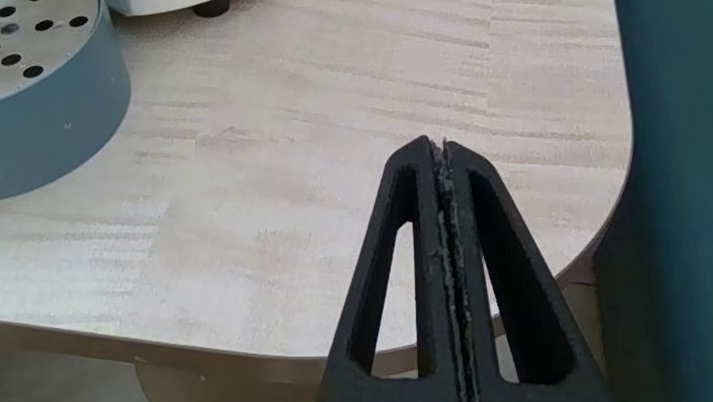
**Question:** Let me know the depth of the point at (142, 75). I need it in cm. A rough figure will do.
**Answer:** 36

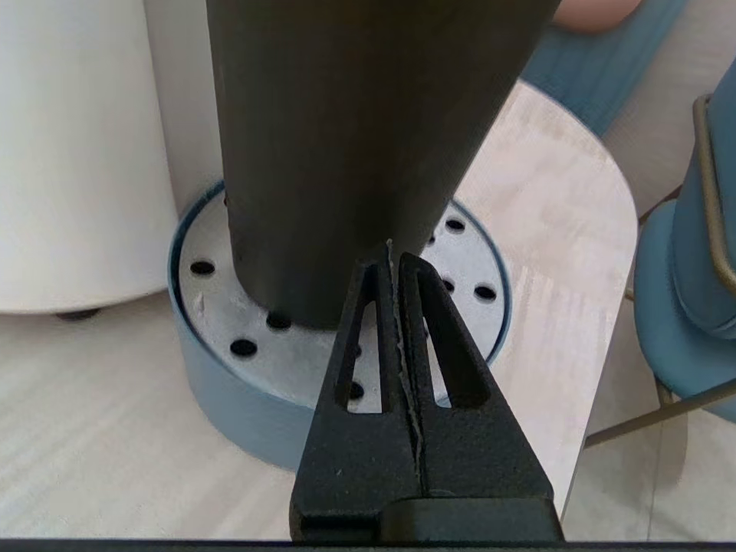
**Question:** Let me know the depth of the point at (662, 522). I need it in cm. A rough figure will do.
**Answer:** 98

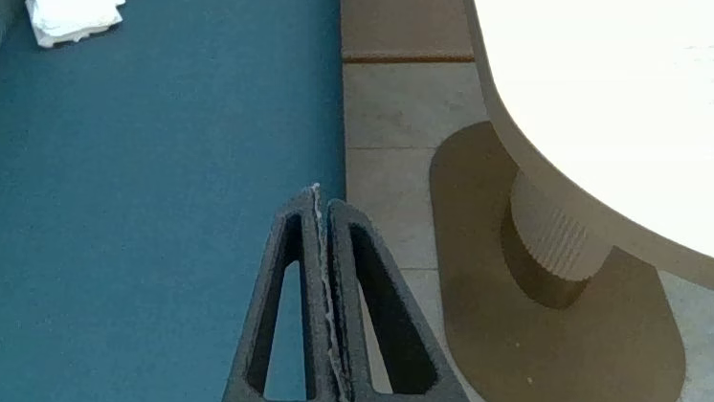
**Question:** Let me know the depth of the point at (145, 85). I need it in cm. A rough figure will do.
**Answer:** 82

